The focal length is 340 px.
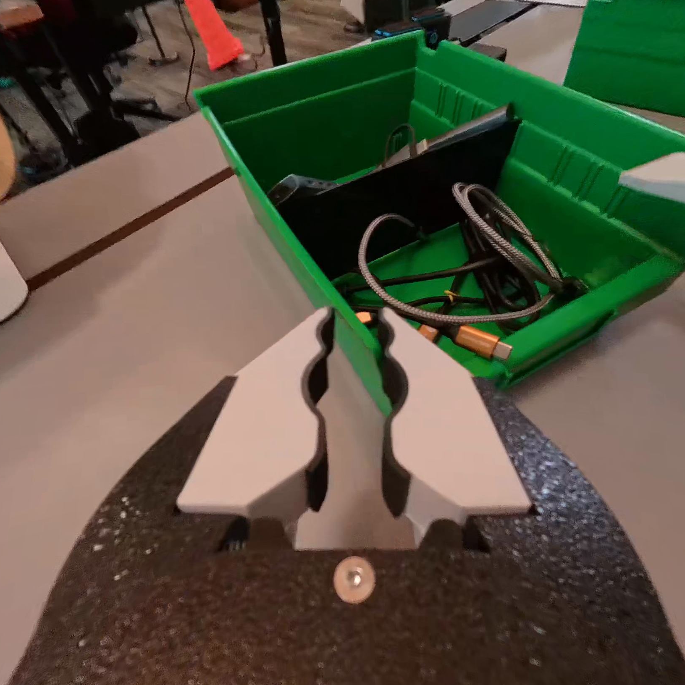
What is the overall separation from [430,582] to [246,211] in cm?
36.3

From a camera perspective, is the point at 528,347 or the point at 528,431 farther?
the point at 528,347

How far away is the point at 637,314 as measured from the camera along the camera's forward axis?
0.234m

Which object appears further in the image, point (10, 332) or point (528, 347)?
point (10, 332)

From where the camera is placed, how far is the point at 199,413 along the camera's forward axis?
85 mm

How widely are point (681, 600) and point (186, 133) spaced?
619 mm

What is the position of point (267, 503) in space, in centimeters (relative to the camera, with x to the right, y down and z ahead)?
(-1.4, 3.1, 6.5)

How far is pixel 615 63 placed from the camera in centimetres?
39.9

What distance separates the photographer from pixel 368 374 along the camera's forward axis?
0.176m

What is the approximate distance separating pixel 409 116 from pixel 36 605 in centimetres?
46.3

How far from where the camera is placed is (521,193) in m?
0.270

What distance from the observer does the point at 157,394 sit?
23.8cm

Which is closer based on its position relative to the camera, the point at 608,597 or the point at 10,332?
the point at 608,597

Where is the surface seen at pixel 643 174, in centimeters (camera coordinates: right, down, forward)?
(16.2, -9.0, 17.5)

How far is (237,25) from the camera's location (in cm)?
329.3

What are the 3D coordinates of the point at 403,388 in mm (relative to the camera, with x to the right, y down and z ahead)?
(17, 13, 94)

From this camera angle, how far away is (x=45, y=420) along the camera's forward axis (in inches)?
9.26

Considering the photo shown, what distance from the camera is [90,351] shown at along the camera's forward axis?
0.266 m

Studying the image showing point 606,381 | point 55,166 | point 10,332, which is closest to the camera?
point 606,381

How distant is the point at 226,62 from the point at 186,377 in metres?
3.399

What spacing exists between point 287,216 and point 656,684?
8.65 inches

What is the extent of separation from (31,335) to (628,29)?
675mm

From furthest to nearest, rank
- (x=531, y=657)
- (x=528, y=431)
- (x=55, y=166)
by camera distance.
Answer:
(x=55, y=166)
(x=528, y=431)
(x=531, y=657)
